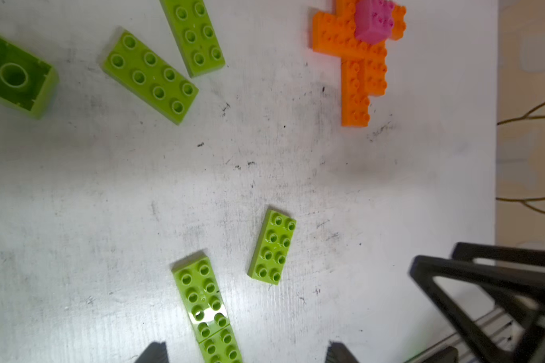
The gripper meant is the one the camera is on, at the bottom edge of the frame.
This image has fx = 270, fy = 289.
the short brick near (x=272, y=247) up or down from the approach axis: Down.
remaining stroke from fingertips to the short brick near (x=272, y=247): 148 millimeters.
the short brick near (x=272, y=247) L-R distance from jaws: Right by 25 millimeters.
